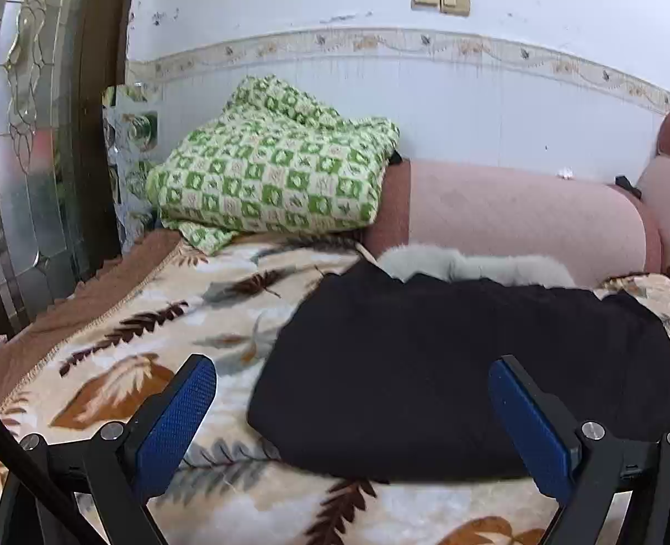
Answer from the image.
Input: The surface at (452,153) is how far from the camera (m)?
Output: It's 0.87 meters away.
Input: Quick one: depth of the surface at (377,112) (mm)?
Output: It's about 865 millimeters away.
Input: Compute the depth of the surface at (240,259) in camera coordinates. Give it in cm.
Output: Roughly 64 centimeters from the viewpoint.
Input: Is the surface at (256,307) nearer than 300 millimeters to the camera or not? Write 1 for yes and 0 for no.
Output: 0
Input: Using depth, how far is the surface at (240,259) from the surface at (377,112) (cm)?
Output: Roughly 56 centimeters.
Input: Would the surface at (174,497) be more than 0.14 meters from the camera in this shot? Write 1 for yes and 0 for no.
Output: 1
